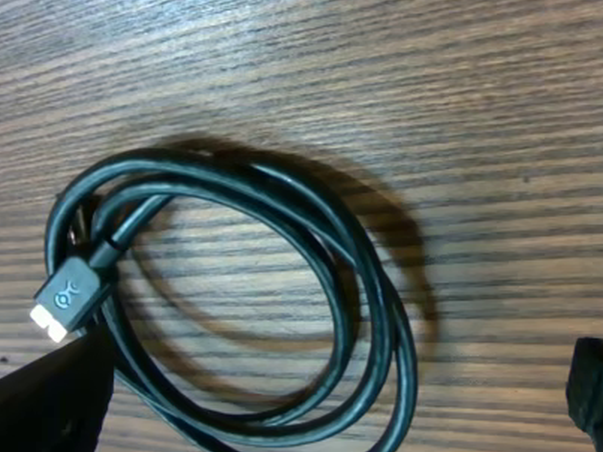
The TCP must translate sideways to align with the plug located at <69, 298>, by 7.7 cm to the left.
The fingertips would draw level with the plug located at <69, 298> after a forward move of 3.5 cm.
